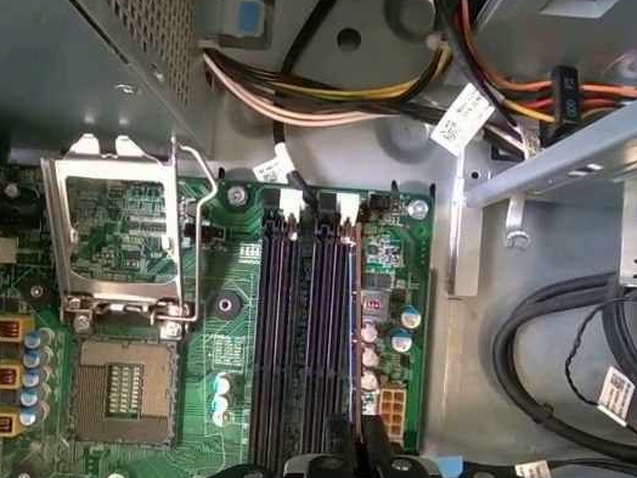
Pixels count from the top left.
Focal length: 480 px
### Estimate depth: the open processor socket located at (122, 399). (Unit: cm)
19.0 cm.

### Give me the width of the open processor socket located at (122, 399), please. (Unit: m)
0.041 m.

